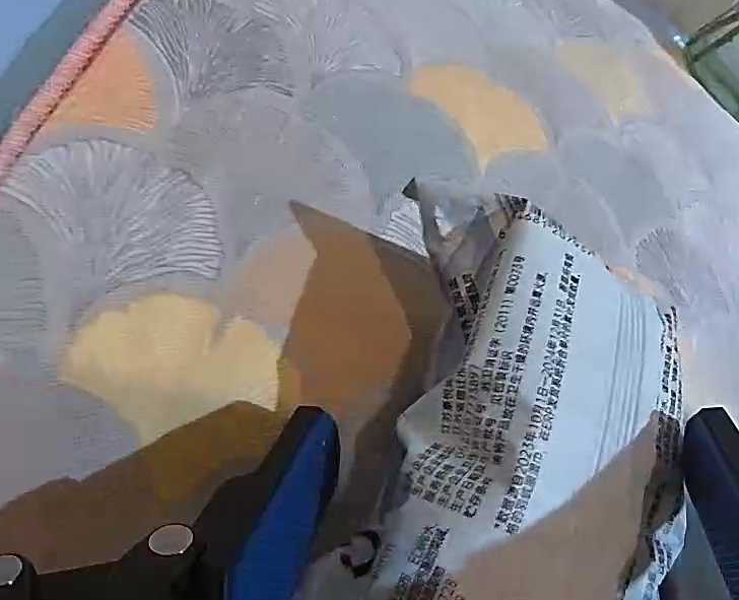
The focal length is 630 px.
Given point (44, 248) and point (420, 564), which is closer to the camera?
point (420, 564)

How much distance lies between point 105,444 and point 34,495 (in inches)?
0.77

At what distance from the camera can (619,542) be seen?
98 millimetres

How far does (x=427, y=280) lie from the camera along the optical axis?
17.3 centimetres

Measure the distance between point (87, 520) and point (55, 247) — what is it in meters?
0.060

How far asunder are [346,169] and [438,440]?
0.096 metres

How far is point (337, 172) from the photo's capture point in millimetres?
176

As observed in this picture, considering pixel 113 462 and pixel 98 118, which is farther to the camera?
pixel 98 118

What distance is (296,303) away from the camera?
0.501 ft

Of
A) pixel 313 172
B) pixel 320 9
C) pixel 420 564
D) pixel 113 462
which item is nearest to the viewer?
pixel 420 564

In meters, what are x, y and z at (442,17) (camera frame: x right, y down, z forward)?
(0.026, -0.112, 0.231)

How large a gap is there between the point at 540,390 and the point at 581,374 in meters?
0.010

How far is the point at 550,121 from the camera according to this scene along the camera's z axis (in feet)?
0.758

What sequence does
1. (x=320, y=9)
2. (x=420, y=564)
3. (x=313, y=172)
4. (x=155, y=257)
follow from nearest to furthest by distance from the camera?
(x=420, y=564)
(x=155, y=257)
(x=313, y=172)
(x=320, y=9)

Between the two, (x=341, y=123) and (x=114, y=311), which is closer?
(x=114, y=311)

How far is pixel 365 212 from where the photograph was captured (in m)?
0.174

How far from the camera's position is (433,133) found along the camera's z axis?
0.657 ft

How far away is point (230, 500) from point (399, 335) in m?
0.078

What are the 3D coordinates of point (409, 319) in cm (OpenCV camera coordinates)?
(1.0, 0.5, 16.4)

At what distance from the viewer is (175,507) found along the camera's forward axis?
12.0 cm

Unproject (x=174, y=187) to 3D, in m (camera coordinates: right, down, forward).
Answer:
(-0.050, -0.027, 0.151)

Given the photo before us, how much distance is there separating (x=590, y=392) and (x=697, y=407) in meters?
0.109

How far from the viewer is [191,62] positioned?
0.170 meters
